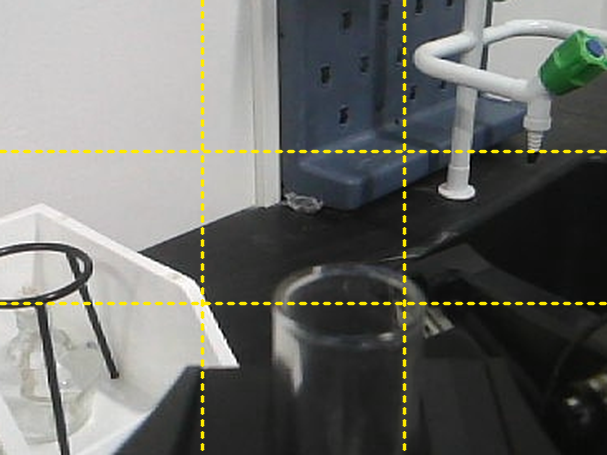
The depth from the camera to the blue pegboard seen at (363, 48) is 934 mm.
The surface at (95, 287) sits 609 mm from the camera.
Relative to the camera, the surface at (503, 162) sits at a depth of 1023 mm.
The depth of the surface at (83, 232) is 616 mm.
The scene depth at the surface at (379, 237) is 850 mm.
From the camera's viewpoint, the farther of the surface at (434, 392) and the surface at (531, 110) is the surface at (531, 110).
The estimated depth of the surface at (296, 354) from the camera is 99 mm.
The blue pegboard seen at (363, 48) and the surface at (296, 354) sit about 867 mm from each other.
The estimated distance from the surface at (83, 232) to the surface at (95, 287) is 42 mm.
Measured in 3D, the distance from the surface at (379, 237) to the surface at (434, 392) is 742 mm.
